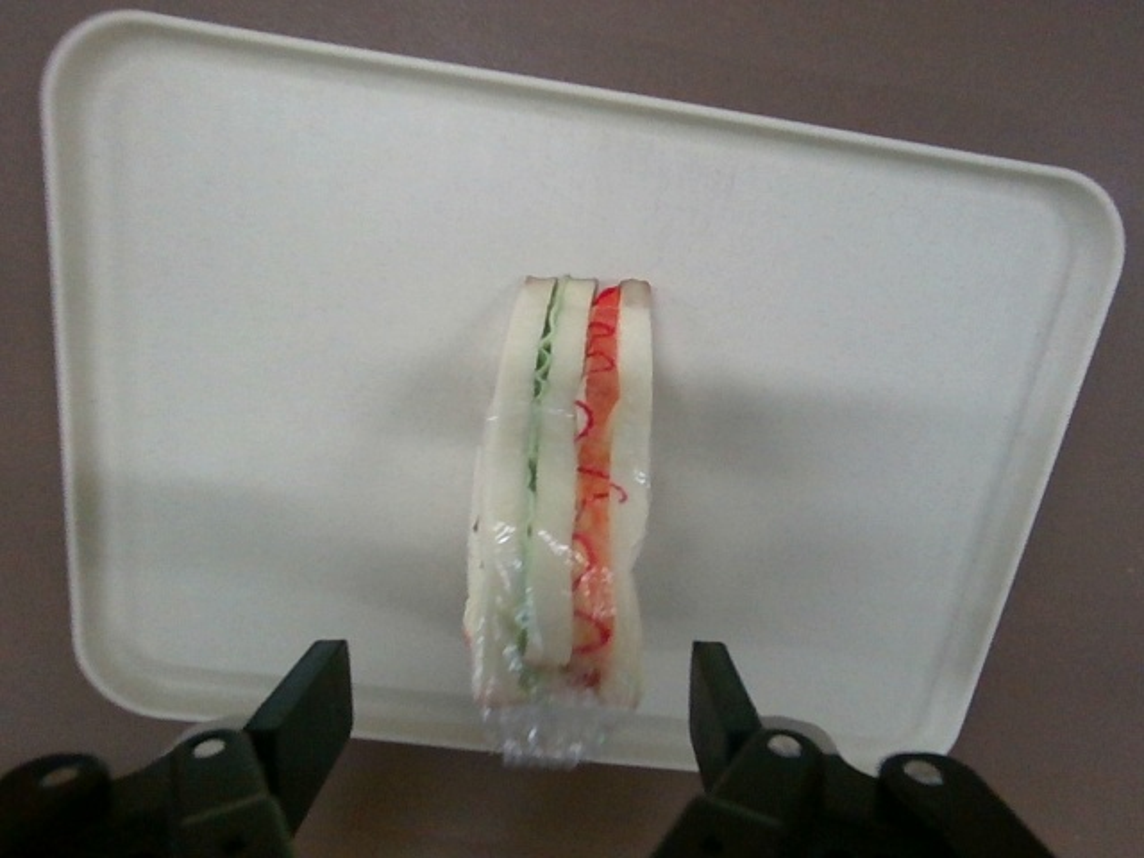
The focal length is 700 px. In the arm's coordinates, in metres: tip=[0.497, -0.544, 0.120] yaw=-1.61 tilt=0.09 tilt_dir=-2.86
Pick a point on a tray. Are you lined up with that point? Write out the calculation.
Tray: at (270, 358)
Spot straight below the gripper: (528, 616)
Offset right in the image ≈ -0.095 m
Offset up in the image ≈ 0.057 m
Image right, in the arm's axes = (cos(yaw), sin(yaw)) = (cos(-1.61), sin(-1.61)) = (-0.039, -0.999)
Image up, in the arm's axes = (-sin(yaw), cos(yaw)) = (0.999, -0.039)
Move = offset right * image right + offset up * image up = -0.095 * (-0.039, -0.999) + 0.057 * (0.999, -0.039) = (0.061, 0.093) m
Target = tip + move = (0.497, -0.544) + (0.061, 0.093) = (0.558, -0.451) m
Length of the move = sqrt(0.061^2 + 0.093^2) = 0.111 m
Lined up (within 0.02 m)? 0.111 >= 0.02, so no
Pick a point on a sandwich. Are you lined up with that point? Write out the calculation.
Sandwich: at (558, 503)
Spot straight below the gripper: (528, 616)
Offset right in the image ≈ 0.009 m
Offset up in the image ≈ 0.027 m
Image right, in the arm's axes = (cos(yaw), sin(yaw)) = (cos(-1.61), sin(-1.61)) = (-0.039, -0.999)
Image up, in the arm's axes = (-sin(yaw), cos(yaw)) = (0.999, -0.039)
Move = offset right * image right + offset up * image up = 0.009 * (-0.039, -0.999) + 0.027 * (0.999, -0.039) = (0.027, -0.010) m
Target = tip + move = (0.497, -0.544) + (0.027, -0.010) = (0.524, -0.554) m
Length of the move = sqrt(0.027^2 + (-0.010)^2) = 0.029 m
Lined up (within 0.02 m)? 0.029 >= 0.02, so no
